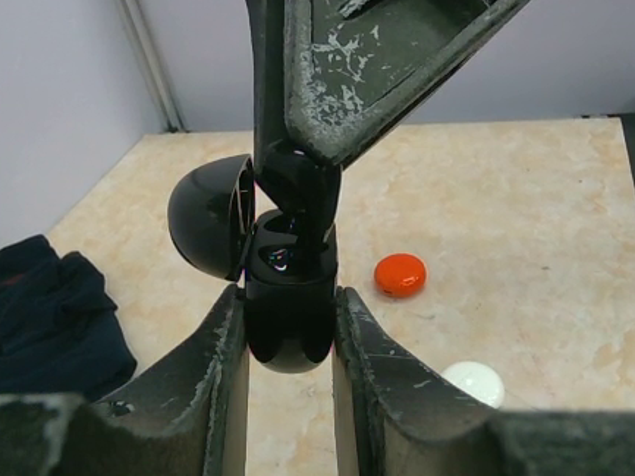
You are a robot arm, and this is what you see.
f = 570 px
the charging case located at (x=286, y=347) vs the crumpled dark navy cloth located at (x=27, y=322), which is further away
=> crumpled dark navy cloth
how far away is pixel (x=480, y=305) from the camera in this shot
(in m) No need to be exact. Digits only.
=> 0.52
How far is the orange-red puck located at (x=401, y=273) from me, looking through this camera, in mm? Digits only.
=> 541
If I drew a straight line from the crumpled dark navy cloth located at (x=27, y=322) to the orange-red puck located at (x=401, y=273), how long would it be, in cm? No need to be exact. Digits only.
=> 36
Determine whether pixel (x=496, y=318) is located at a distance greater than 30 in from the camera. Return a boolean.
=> False
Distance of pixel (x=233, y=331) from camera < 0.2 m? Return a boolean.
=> True
